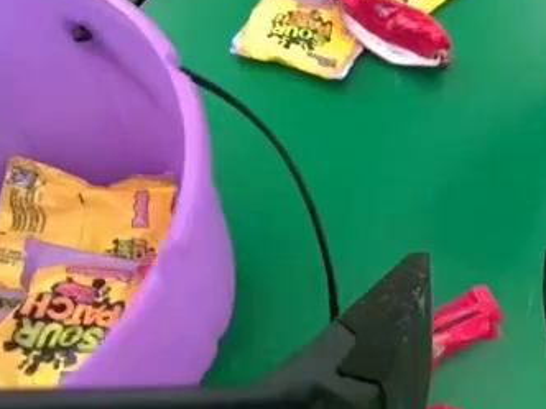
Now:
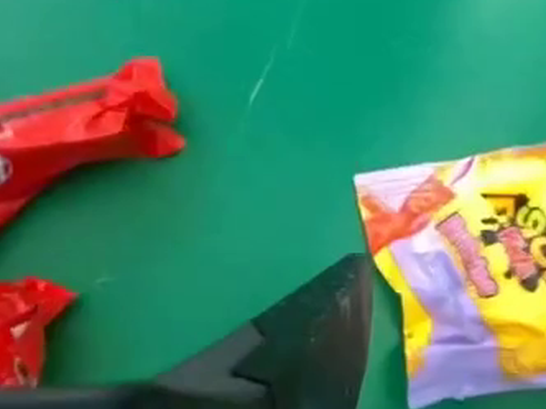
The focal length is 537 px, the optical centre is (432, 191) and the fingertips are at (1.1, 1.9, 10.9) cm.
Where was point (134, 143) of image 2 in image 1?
[488, 333]
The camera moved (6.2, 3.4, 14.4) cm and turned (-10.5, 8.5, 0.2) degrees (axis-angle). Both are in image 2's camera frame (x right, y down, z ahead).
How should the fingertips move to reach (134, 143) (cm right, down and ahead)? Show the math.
Match in image 1: (488, 333)
Lens distortion: small
With the camera's turn undone = (488, 333) rotated by (10.5, -8.5, -0.2) degrees = (408, 231)
Disparity in x = 408 − 134 = 274 px
Pixels from centre = 408 − 432 = -24 px
Depth = (focal length × move right − pixels from centre × move ahead) ÷ disparity = (537 × 6.2 − (-24) × 14.4) ÷ 274 = (3329.4 − (-345.6)) ÷ 274 = 3675 ÷ 274 = 13.4 cm
Right of the camera = (x − centre x) × depth ÷ focal length = (134 − 432) × 13.4 ÷ 537 = -7.4 cm
Down from the camera = (y − centre y) × depth ÷ focal length = (143 − 191) × 13.4 ÷ 537 = -1.2 cm
Offset = (right, down, depth) − fingertips = (-7.4, -1.2, 13.4) − (1.1, 1.9, 10.9) = (-8.5, -3.1, 2.5) cm
Between the fingers? no
